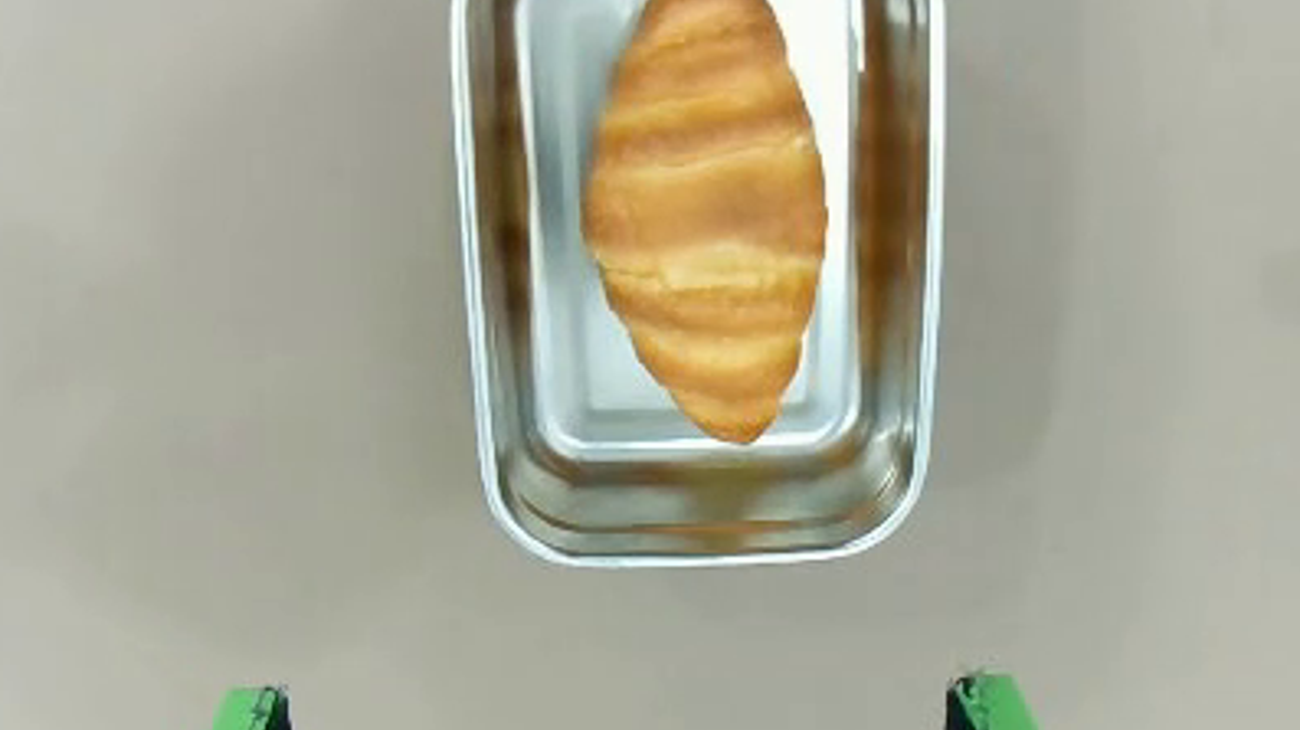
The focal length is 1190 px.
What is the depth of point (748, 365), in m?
0.337
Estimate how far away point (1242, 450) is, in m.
0.381
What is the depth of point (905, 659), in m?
0.414
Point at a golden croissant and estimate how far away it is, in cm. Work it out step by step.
Pixel: (705, 198)
Endpoints: (594, 168), (822, 211)
Size in the image = √((822 - 594)² + (211 - 168)²) = 232 px
True size ≈ 6.4 cm
Depth = focal length · true size / size in the image = 1190 · 6.4 / 232 = 32.8 cm
